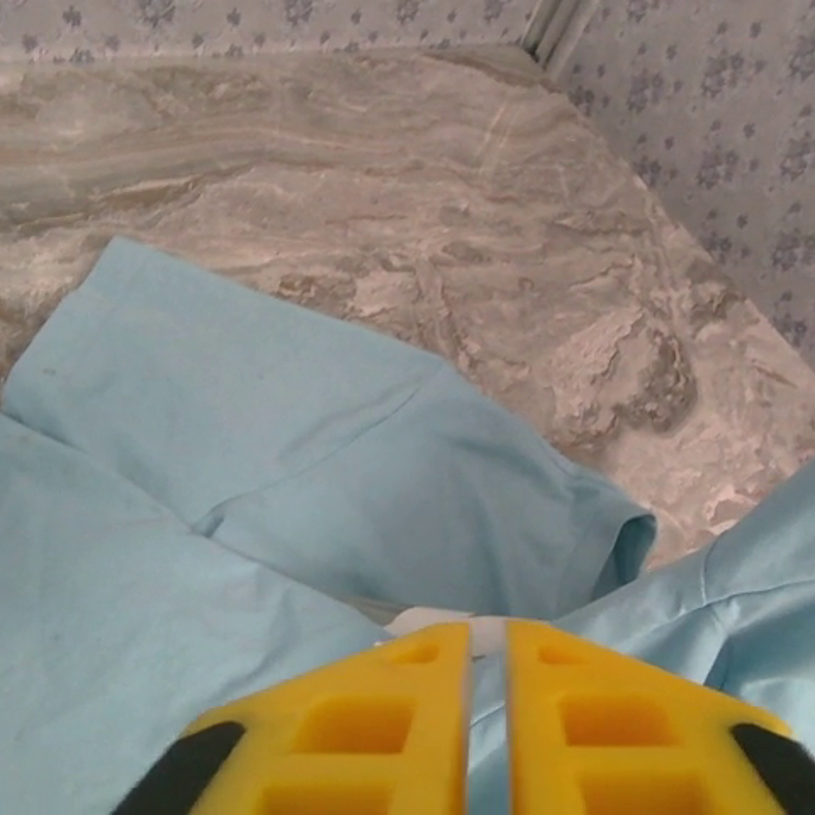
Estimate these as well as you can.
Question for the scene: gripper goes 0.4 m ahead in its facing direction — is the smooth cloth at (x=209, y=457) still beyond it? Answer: nope
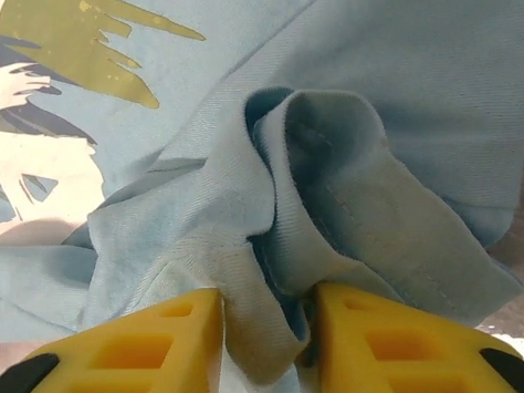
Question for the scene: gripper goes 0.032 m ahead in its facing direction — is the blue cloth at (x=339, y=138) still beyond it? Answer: nope
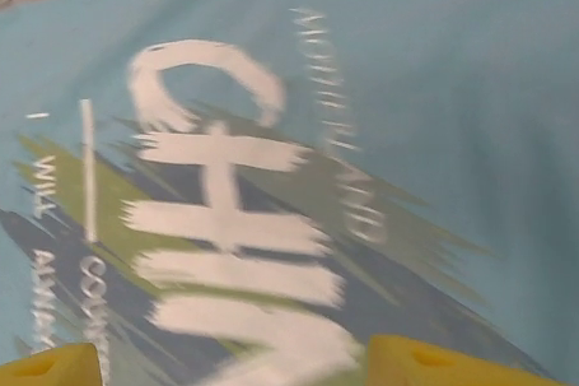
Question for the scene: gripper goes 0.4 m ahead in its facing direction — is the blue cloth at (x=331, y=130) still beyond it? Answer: nope
